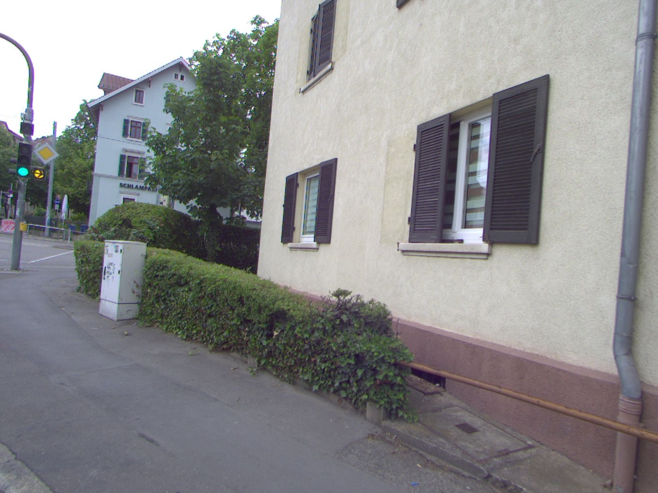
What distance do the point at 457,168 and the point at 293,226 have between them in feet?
13.6

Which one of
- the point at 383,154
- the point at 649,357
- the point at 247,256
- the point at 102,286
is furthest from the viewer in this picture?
the point at 247,256

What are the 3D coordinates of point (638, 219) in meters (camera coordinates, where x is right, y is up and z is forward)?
(1.89, 0.16, 2.50)

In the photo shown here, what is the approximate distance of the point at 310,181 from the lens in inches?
333

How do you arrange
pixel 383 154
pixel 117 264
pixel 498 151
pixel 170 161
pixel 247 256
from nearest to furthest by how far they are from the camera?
pixel 498 151, pixel 383 154, pixel 117 264, pixel 170 161, pixel 247 256

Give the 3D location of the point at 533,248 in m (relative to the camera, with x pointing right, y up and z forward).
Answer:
(1.65, -0.02, 3.37)

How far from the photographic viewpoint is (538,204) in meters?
3.29

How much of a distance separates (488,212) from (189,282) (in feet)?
11.6

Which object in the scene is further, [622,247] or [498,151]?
[498,151]

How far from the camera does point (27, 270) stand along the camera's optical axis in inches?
470

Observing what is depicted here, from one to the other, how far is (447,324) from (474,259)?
2.30 feet

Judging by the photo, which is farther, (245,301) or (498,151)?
(245,301)

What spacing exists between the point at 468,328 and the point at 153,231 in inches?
293

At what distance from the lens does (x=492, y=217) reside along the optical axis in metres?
3.74

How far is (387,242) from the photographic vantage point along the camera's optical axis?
5.31 metres

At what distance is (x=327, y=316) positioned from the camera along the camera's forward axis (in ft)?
21.3

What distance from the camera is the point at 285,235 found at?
8833 millimetres

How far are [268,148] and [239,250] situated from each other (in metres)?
3.00

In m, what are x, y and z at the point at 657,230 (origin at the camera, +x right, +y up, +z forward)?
(2.05, 0.10, 2.55)

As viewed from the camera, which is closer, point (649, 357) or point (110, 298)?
point (649, 357)

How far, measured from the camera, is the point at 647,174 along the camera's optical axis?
8.30 feet

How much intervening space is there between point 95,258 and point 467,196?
19.2 ft

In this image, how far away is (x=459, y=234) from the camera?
4.35 m
